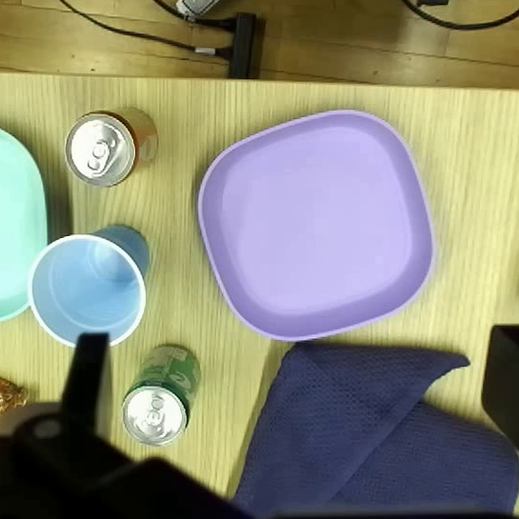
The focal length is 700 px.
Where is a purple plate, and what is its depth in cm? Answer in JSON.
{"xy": [316, 230], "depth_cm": 61.0}
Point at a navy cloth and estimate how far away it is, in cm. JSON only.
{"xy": [358, 447], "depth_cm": 61.4}
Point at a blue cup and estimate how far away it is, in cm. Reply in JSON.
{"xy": [88, 270], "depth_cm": 60.7}
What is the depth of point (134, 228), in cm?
63.6
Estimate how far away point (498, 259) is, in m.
0.592
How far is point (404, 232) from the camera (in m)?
0.596
